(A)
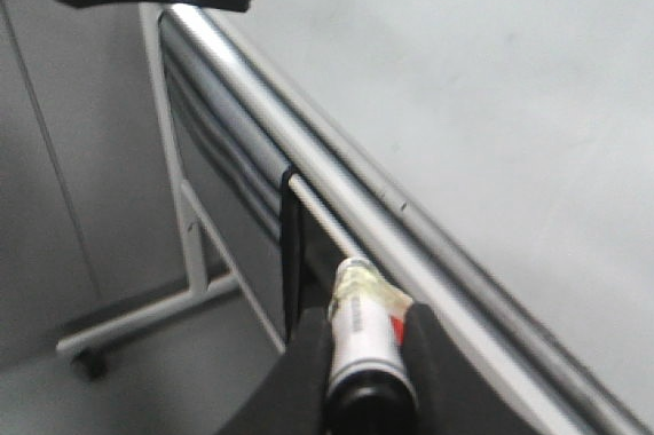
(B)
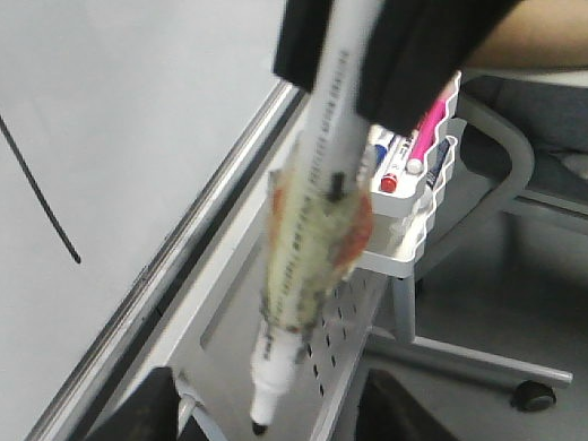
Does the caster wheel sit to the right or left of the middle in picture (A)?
Left

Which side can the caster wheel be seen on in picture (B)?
Right

